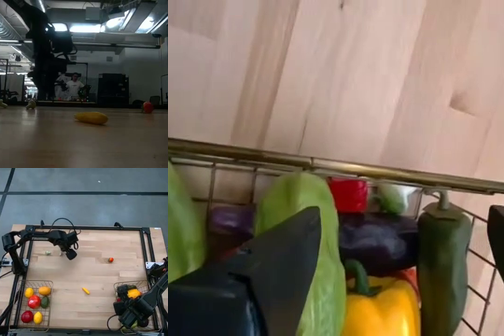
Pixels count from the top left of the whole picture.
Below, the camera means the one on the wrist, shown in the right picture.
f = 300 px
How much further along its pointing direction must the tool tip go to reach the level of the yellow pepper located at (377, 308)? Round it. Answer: Around 5 cm.
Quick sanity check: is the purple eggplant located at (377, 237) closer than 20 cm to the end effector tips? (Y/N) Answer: Y.
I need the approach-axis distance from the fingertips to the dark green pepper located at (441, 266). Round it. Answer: Around 7 cm.
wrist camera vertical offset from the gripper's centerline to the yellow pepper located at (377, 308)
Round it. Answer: Down by 9 cm.
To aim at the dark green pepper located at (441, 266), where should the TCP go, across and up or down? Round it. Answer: Right by 3 cm and down by 8 cm.
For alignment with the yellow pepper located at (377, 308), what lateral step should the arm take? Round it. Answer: Left by 1 cm.
